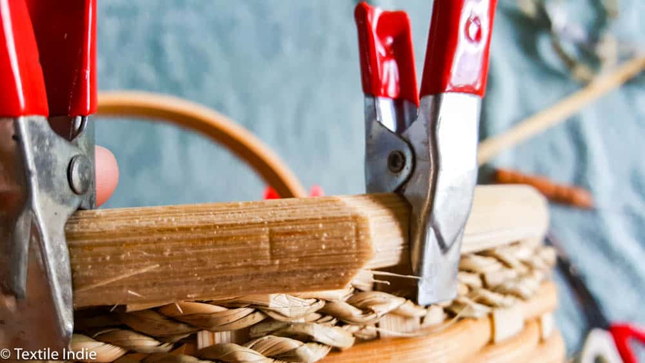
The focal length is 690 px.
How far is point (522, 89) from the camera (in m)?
0.423
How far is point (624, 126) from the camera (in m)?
0.415
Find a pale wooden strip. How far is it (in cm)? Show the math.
Position in the image: (265, 244)
Edge pixels: (71, 263), (545, 215)
Size in the image = sqrt((545 - 71)**2 + (263 - 215)**2) = 476 px
Real size ~ 9.8 cm
Distance from the camera = focal length * real size / size in the image = 690 * 9.8 / 476 = 14.2 cm
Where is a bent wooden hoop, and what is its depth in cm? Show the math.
Position in the image: (205, 127)
Edge pixels: (100, 93), (306, 191)
Size in the image = sqrt((306 - 100)**2 + (191 - 93)**2) = 228 px
Real size ~ 9.7 cm
Distance from the camera = focal length * real size / size in the image = 690 * 9.7 / 228 = 29.4 cm
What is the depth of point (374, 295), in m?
0.149
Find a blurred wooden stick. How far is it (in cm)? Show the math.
Position in the image: (547, 188)
Edge pixels: (495, 171), (593, 202)
Size in the image = sqrt((593 - 495)**2 + (202 - 171)**2) = 103 px
Real size ~ 6.0 cm
Distance from the camera = focal length * real size / size in the image = 690 * 6.0 / 103 = 40.2 cm
